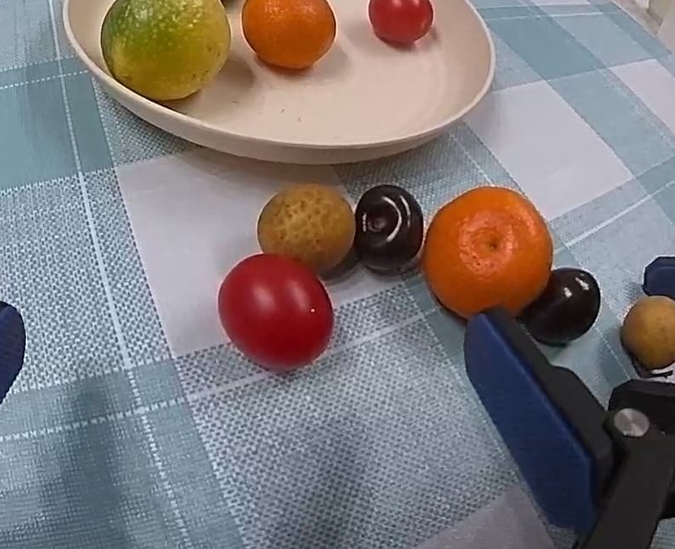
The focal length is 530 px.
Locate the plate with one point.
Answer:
(430,128)

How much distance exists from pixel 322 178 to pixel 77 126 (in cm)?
9.6

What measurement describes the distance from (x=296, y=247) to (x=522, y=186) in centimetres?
11.5

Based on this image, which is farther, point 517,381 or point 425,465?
point 425,465

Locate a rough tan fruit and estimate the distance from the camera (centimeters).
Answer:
(306, 229), 14.7 centimeters

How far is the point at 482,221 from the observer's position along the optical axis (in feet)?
0.50

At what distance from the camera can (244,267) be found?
0.13 metres

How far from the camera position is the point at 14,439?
118 millimetres

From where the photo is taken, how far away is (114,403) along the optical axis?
0.431 feet

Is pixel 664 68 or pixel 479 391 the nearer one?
pixel 479 391

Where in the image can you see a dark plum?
[387, 217]

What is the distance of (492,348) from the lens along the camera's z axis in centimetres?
10.9

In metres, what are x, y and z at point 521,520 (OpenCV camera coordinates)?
(0.056, 0.074, 0.138)

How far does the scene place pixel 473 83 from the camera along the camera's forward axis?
213 mm

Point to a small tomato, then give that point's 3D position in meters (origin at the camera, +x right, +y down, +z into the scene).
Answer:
(399,12), at (0.033, -0.120, 0.226)

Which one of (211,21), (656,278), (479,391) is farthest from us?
(656,278)

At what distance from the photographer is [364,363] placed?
156 millimetres

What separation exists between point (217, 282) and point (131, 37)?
86mm

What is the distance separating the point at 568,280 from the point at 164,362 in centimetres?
12.5

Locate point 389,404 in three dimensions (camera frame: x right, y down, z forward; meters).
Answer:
(0.016, 0.038, 0.151)

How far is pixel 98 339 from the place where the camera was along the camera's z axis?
14.0 centimetres
